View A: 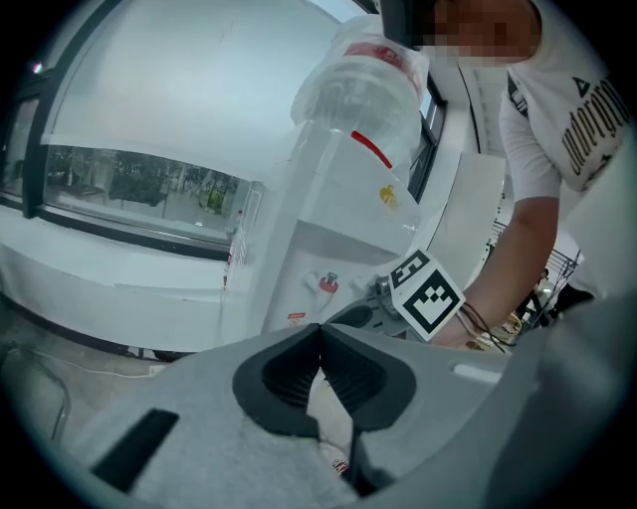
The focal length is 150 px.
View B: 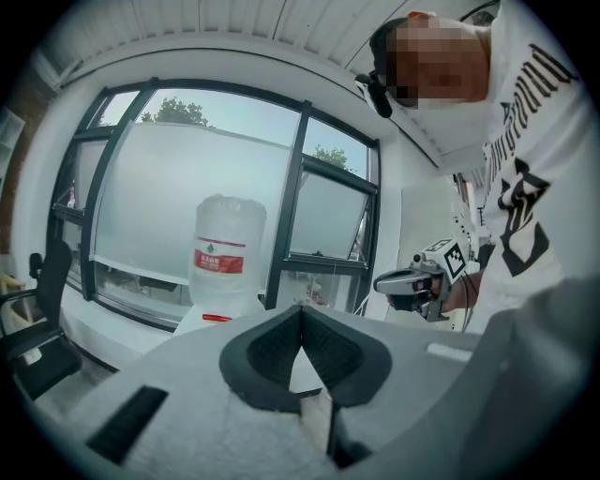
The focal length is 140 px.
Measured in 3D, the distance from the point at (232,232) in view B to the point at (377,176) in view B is 60.1 inches.
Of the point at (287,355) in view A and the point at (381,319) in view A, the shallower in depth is the point at (287,355) in view A.
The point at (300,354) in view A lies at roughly 2.9 inches from the camera.
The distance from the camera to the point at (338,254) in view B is 56.8 inches.
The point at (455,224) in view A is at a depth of 38.2 inches.
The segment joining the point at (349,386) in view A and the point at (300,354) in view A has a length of 1.3 inches.
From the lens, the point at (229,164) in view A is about 22.1 inches away.
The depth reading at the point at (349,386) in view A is 2.6 inches.
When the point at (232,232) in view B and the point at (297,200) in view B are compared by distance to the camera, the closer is the point at (232,232) in view B.
